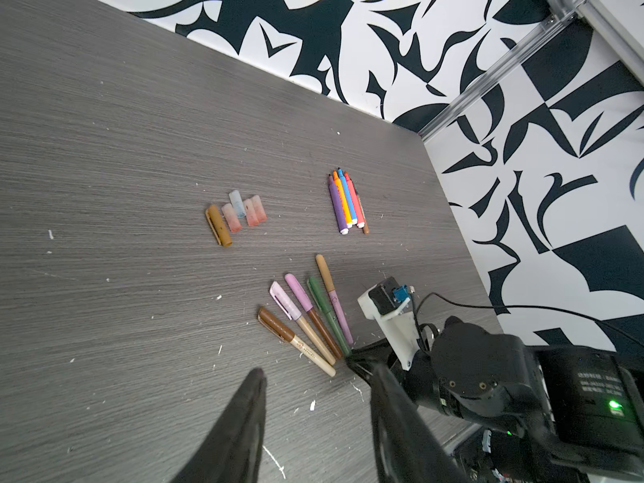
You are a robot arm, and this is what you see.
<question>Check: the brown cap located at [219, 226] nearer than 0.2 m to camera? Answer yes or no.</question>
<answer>no</answer>
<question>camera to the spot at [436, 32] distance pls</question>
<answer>0.637 m</answer>
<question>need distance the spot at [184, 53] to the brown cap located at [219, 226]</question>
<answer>0.325 m</answer>
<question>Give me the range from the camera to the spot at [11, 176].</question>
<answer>0.270 m</answer>
